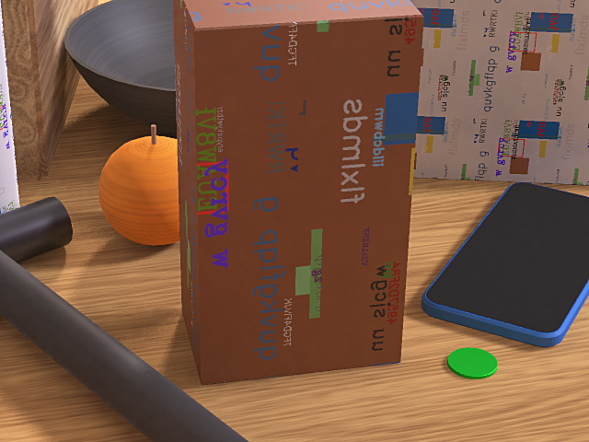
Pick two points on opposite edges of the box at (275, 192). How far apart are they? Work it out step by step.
Actual span ~ 10.7 cm
Edges: (179, 192), (411, 192)
Span in pixels = 411 - 179 = 232 px
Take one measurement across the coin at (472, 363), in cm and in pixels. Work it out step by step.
Actual span ~ 2.3 cm
Edges: (447, 363), (497, 363)
Span in pixels = 497 - 447 = 50 px
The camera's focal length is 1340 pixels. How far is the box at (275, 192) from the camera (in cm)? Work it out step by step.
Depth = focal length * actual span / span in pixels = 1340 * 10.7 / 232 = 61.8 cm
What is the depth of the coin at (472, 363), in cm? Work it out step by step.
Depth = focal length * actual span / span in pixels = 1340 * 2.3 / 50 = 61.6 cm
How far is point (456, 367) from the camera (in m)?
0.62
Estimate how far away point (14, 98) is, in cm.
74.9
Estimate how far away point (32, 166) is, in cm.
77.0
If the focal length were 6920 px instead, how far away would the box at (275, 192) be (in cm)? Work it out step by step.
Depth = focal length * actual span / span in pixels = 6920 * 10.7 / 232 = 319.2 cm
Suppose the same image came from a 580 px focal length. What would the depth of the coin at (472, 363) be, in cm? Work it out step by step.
Depth = focal length * actual span / span in pixels = 580 * 2.3 / 50 = 26.7 cm
